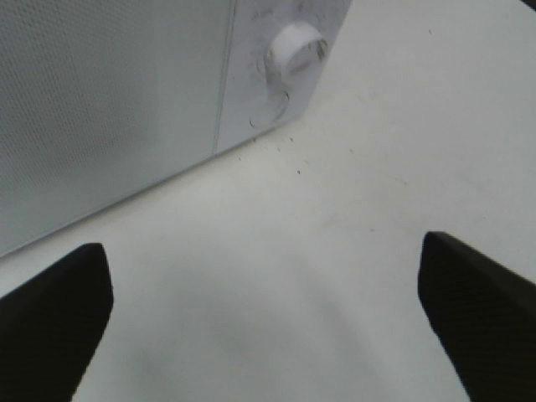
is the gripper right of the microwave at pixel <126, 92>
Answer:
Yes.
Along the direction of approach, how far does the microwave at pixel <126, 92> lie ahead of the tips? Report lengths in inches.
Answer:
4.5 in.
